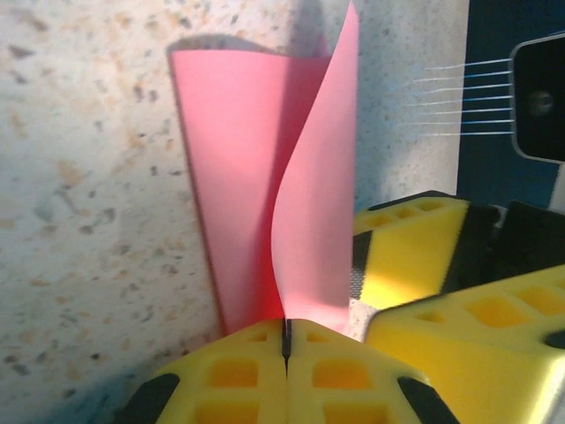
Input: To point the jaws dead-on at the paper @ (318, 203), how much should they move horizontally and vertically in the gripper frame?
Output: 9 mm right, 28 mm up.
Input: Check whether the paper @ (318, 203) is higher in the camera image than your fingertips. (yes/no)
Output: Yes.
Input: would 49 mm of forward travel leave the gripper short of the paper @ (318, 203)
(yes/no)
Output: No.
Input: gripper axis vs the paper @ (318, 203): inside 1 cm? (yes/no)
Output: No.
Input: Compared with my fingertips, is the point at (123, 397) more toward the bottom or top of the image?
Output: Bottom.
